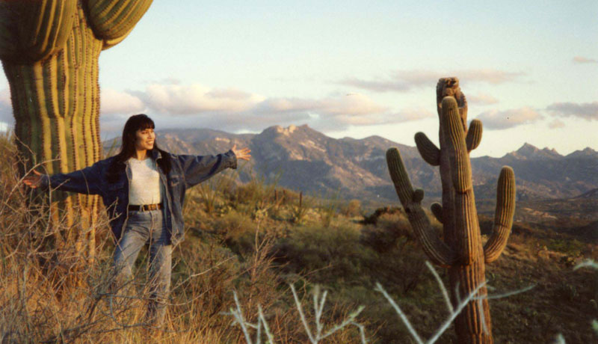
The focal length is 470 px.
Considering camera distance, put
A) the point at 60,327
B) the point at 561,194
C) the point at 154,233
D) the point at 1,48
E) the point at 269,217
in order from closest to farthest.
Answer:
the point at 60,327 < the point at 154,233 < the point at 1,48 < the point at 269,217 < the point at 561,194

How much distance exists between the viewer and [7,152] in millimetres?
9211

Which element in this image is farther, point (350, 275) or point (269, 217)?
point (269, 217)

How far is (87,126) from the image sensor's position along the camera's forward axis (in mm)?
5980

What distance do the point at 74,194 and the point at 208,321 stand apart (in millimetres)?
2627

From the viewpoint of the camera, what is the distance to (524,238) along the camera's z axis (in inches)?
497

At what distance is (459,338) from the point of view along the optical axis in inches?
270

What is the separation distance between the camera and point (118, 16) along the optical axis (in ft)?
19.8

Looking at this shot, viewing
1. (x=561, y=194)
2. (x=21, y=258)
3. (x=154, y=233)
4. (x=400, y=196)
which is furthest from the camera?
(x=561, y=194)

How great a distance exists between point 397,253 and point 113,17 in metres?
7.29

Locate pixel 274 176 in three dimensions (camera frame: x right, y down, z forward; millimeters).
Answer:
(-648, 110, 12562)

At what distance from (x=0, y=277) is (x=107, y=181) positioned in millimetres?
1506

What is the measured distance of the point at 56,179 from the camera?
15.7 feet

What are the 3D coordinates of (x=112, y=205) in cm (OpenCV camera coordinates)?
(-177, 32, 448)

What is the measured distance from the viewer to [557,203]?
2527 centimetres

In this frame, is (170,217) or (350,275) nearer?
(170,217)

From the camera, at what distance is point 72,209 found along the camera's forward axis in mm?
5699

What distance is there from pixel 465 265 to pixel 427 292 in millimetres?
3136

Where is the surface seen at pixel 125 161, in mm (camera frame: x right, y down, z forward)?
(-1680, -105, 4570)

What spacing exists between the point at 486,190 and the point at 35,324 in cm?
4265

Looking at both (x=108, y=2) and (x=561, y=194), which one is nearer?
(x=108, y=2)

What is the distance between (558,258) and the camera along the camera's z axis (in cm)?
1116

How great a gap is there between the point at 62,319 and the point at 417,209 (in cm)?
537
